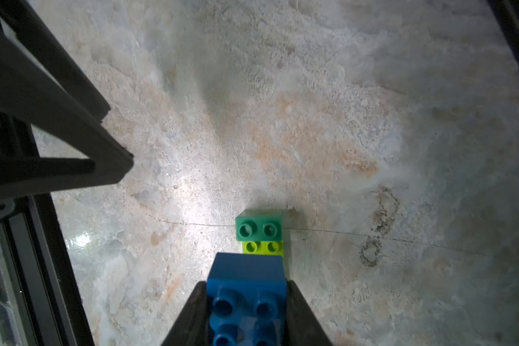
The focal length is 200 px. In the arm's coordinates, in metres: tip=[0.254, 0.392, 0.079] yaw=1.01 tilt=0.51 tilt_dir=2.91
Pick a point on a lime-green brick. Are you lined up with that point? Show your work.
Lime-green brick: at (263, 247)
Where the gripper would land: (242, 292)
Offset right in the image ~ 0.007 m
Offset up in the image ~ 0.004 m
Image right, in the arm's axes = (cos(yaw), sin(yaw)) = (cos(1.01), sin(1.01)) = (0.532, 0.847)
Image up, in the arm's axes = (-sin(yaw), cos(yaw)) = (-0.847, 0.532)
Move = offset right * image right + offset up * image up = 0.007 * (0.532, 0.847) + 0.004 * (-0.847, 0.532) = (0.000, 0.008) m
New position = tip + move = (0.254, 0.392) + (0.000, 0.008) = (0.254, 0.400) m
Length of the move = sqrt(0.000**2 + 0.008**2) = 0.008 m
Lined up (within 0.02 m)? 0.008 < 0.02, so yes
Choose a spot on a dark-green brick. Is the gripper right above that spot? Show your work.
Dark-green brick: at (258, 228)
Where the gripper would land: (242, 292)
Offset right in the image ~ 0.003 m
Offset up in the image ~ 0.018 m
Image right, in the arm's axes = (cos(yaw), sin(yaw)) = (cos(1.01), sin(1.01)) = (0.532, 0.847)
Image up, in the arm's axes = (-sin(yaw), cos(yaw)) = (-0.847, 0.532)
Move = offset right * image right + offset up * image up = 0.003 * (0.532, 0.847) + 0.018 * (-0.847, 0.532) = (-0.014, 0.012) m
New position = tip + move = (0.254, 0.392) + (-0.014, 0.012) = (0.240, 0.404) m
Length of the move = sqrt((-0.014)**2 + 0.012**2) = 0.018 m
Lined up (within 0.02 m)? 0.018 < 0.02, so yes
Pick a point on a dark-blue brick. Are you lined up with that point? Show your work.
Dark-blue brick: at (245, 298)
Where the gripper would land: (242, 292)
Offset right in the image ~ 0.003 m
Offset up in the image ~ 0.004 m
Image right, in the arm's axes = (cos(yaw), sin(yaw)) = (cos(1.01), sin(1.01)) = (0.532, 0.847)
Image up, in the arm's axes = (-sin(yaw), cos(yaw)) = (-0.847, 0.532)
Move = offset right * image right + offset up * image up = 0.003 * (0.532, 0.847) + 0.004 * (-0.847, 0.532) = (-0.002, 0.005) m
New position = tip + move = (0.254, 0.392) + (-0.002, 0.005) = (0.252, 0.397) m
Length of the move = sqrt((-0.002)**2 + 0.005**2) = 0.005 m
Lined up (within 0.02 m)? 0.005 < 0.02, so yes
